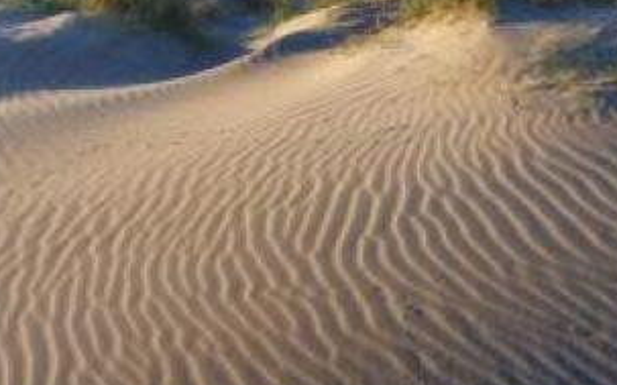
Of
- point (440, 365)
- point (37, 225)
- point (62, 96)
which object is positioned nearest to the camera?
point (440, 365)

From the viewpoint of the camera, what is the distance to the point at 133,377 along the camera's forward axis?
667 cm

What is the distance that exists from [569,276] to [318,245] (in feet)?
4.46

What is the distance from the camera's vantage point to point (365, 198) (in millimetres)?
8235

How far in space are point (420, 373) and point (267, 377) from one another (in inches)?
27.5

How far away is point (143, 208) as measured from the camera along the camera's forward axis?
8.62m

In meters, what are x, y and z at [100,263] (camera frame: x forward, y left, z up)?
(7.92, 1.14, -0.39)

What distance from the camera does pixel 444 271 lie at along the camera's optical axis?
289 inches

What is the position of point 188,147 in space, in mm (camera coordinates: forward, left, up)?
(9797, 816, 304)

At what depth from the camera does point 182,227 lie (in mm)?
8251

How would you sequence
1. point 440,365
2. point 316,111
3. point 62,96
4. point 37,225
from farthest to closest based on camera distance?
point 62,96, point 316,111, point 37,225, point 440,365

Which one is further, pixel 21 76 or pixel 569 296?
pixel 21 76

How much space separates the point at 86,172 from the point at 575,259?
3.65 metres

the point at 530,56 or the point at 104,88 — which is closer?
the point at 530,56

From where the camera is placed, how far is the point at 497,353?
21.8ft

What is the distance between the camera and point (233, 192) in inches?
340

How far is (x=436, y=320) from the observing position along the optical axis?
6.89 meters

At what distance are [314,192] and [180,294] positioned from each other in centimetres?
135

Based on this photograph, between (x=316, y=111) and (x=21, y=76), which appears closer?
(x=316, y=111)

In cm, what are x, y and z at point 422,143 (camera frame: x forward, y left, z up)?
(905, -72, 31)

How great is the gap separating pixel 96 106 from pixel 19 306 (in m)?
4.67

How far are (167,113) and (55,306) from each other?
421cm

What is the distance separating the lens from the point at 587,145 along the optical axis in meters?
8.71
